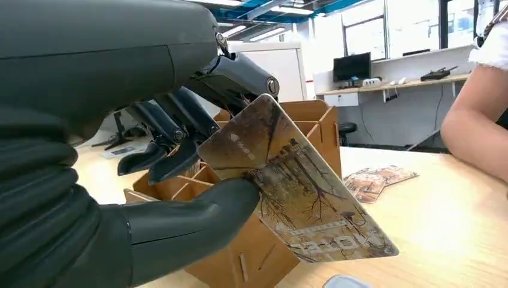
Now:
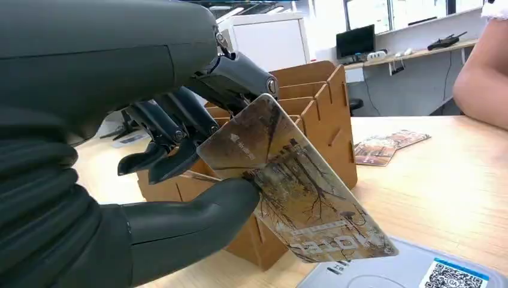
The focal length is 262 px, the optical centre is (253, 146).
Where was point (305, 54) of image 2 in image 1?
[301, 83]
